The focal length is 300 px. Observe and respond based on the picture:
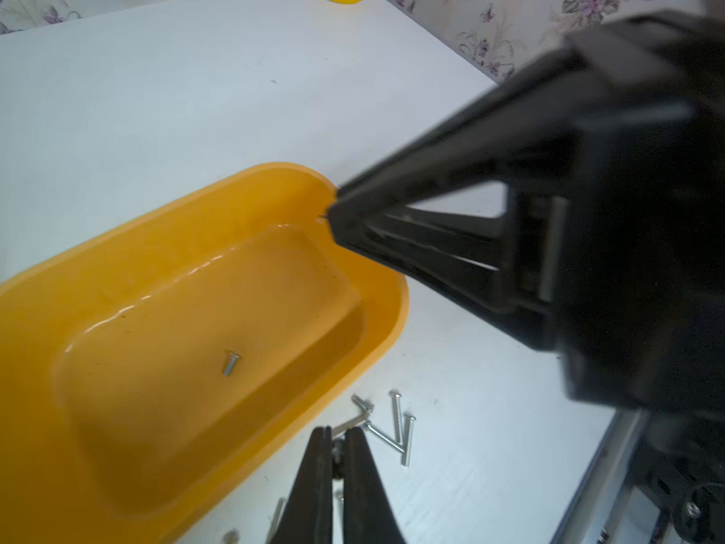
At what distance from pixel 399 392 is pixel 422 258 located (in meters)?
0.175

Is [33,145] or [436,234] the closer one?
[436,234]

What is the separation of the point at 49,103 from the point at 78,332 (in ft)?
0.838

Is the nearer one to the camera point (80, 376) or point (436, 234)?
point (436, 234)

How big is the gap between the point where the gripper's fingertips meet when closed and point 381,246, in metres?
0.060

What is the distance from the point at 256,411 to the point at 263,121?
0.954 feet

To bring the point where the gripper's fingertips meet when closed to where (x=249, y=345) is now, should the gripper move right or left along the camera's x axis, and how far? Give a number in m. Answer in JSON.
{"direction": "left", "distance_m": 0.083}

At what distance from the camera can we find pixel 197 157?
0.999ft

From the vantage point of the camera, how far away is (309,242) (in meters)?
0.286

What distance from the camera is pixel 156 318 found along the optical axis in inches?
8.99

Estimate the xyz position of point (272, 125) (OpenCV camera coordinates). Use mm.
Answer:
(-106, -159, 345)

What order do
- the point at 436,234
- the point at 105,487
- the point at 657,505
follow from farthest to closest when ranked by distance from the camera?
the point at 657,505, the point at 105,487, the point at 436,234

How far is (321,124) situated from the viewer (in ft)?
1.191

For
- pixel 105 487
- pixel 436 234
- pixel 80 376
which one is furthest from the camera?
pixel 80 376

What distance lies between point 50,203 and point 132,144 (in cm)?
8.9

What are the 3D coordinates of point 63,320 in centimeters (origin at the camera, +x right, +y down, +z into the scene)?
(-20.7, 3.1, 19.6)

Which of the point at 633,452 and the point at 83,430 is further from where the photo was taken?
the point at 633,452

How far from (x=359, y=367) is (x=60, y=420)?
20.0 centimetres

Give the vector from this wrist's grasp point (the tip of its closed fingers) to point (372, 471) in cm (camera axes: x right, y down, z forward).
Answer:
(0.9, -0.4, -2.0)

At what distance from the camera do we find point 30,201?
248mm

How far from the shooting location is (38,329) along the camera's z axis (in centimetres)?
18.3

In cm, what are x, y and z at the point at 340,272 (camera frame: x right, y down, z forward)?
(-2.2, 0.0, 27.9)

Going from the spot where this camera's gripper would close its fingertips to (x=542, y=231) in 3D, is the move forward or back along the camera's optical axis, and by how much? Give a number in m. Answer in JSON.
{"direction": "back", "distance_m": 0.018}

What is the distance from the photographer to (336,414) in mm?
231

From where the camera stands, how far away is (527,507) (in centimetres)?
23.5

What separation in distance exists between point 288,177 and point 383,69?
29.4cm

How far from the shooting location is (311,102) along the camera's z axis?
0.377 m
